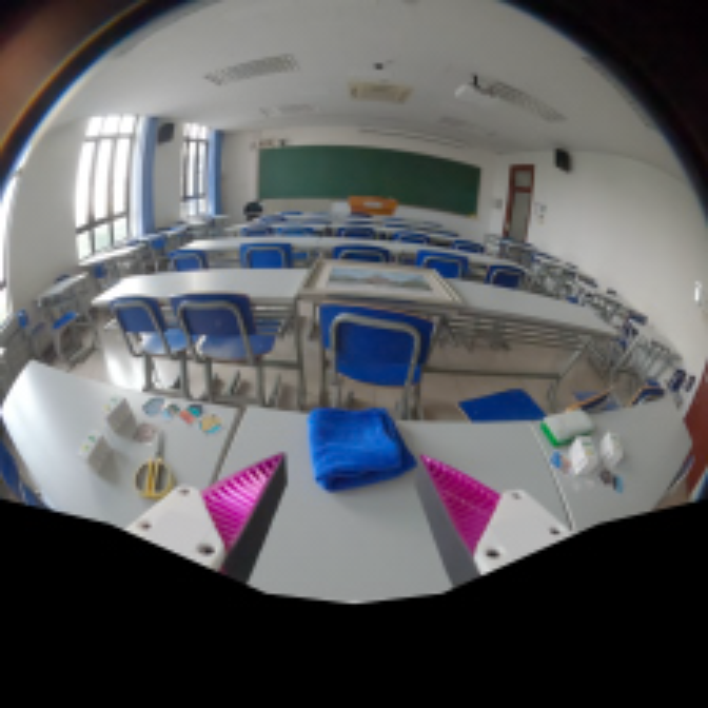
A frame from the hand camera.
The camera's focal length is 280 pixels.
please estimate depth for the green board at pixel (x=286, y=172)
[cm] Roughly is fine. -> Roughly 547 centimetres.
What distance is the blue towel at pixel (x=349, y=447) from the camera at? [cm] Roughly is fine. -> Roughly 41 centimetres.
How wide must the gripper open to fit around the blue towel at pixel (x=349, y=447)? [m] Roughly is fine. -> Roughly 0.14 metres.
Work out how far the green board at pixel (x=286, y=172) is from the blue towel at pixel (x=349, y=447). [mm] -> Roughly 6969 millimetres.
